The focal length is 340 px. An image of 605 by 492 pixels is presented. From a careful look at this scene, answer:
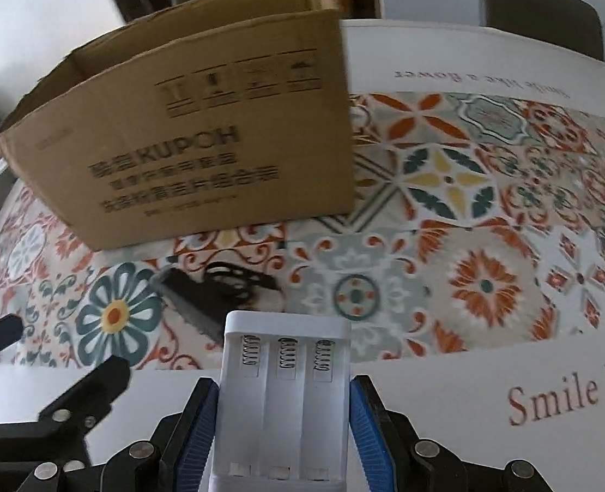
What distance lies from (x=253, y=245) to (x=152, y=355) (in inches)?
4.29

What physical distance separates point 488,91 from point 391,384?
0.372 meters

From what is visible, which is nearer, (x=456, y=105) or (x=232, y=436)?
(x=232, y=436)

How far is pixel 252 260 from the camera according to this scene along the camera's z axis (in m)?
0.242

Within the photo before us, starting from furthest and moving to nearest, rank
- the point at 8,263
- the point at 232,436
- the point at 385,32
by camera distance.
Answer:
the point at 385,32, the point at 8,263, the point at 232,436

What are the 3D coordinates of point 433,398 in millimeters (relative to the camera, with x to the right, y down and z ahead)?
(78, 85, 170)

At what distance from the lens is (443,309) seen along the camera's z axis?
0.658ft

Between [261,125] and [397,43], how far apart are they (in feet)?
1.324

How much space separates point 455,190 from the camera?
25.5 centimetres

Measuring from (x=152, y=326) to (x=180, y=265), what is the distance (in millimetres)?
53

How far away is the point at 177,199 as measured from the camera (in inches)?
8.79

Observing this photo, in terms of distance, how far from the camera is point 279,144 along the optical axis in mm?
190

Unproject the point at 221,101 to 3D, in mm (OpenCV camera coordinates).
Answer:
(-41, -77, 163)

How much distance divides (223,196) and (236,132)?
57 mm

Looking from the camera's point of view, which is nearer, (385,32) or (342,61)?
(342,61)

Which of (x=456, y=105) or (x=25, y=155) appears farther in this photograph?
(x=456, y=105)

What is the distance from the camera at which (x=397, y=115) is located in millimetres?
322

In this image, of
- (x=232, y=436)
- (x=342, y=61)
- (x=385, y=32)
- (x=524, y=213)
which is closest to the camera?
(x=232, y=436)

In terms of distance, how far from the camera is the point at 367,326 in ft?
0.660

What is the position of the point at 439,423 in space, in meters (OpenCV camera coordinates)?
(0.080, 0.097, 0.161)

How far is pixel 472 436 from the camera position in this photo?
0.501 ft

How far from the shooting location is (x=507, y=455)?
0.463 feet

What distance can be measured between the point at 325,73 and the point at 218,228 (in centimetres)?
14.8
